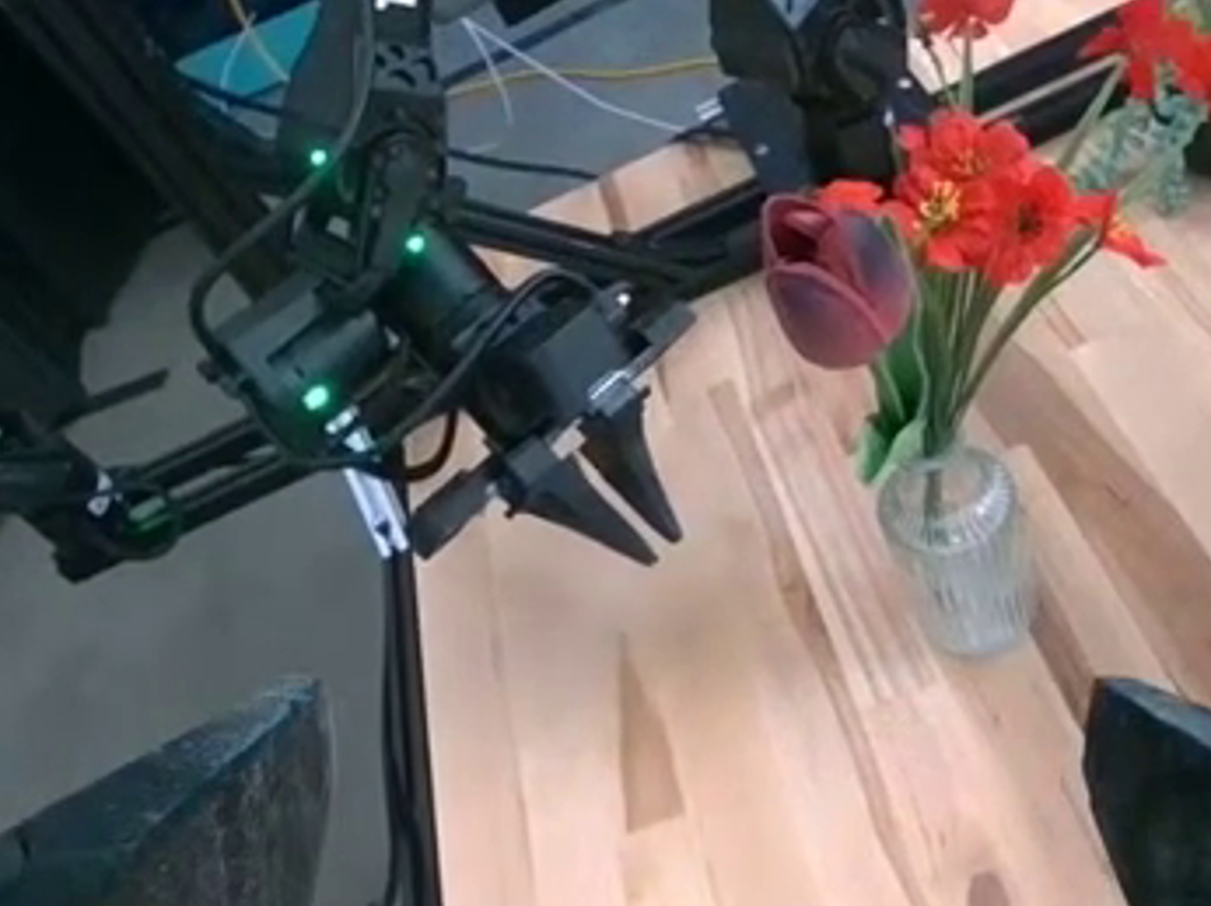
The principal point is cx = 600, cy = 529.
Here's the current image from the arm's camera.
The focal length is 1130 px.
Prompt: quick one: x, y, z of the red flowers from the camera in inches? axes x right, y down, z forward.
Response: (4.6, -4.2, 13.9)

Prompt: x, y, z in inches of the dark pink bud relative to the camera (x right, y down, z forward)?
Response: (2.1, -2.5, 11.0)

